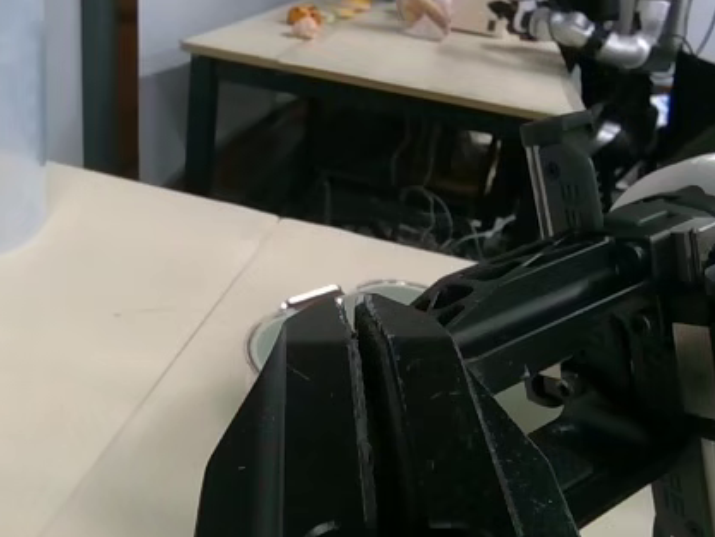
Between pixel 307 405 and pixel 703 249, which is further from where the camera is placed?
pixel 703 249

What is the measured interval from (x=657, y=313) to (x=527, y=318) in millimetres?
33

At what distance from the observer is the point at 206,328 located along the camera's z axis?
1.605 feet

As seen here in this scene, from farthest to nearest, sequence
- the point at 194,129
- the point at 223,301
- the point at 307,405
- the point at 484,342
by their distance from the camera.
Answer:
the point at 194,129, the point at 223,301, the point at 484,342, the point at 307,405

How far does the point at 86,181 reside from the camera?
0.688 meters

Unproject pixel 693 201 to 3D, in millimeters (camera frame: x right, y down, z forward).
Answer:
(69, -14, 146)

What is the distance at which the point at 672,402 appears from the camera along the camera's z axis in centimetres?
13.8

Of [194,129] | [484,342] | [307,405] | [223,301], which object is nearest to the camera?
[307,405]

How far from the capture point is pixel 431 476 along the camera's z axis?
2.43 inches

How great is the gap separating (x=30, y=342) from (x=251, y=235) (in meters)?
0.256

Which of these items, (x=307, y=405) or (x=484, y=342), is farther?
(x=484, y=342)

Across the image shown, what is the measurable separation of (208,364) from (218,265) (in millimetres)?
147

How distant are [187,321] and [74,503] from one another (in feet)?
0.606

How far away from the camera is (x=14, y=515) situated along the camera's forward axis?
314 millimetres

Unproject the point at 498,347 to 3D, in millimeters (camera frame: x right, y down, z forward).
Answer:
(23, 13, 114)

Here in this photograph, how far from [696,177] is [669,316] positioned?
0.114 ft

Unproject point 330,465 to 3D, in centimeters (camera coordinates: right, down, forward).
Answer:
(-0.3, 1.8, 6.1)

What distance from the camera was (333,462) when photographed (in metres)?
0.061

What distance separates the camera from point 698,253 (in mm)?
130

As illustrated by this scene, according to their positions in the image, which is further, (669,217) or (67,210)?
(67,210)

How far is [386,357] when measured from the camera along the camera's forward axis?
77 mm

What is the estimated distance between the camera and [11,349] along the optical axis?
0.422 m
